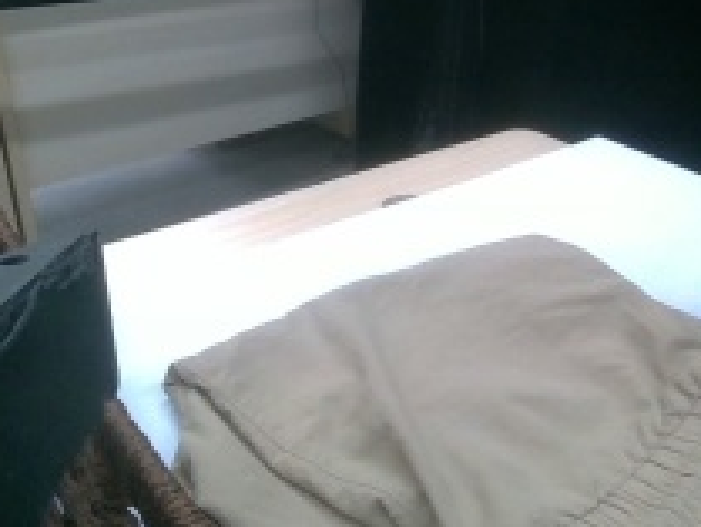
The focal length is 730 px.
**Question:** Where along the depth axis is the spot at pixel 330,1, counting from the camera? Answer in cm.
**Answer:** I'd estimate 183.7cm.

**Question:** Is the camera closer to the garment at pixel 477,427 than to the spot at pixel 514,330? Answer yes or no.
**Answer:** yes

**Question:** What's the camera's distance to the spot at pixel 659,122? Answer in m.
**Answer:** Roughly 1.362m from the viewpoint.

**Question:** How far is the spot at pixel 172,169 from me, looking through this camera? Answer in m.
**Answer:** Looks like 2.031m.

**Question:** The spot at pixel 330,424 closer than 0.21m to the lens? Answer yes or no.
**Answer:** no

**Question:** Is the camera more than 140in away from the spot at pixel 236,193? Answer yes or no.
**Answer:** no

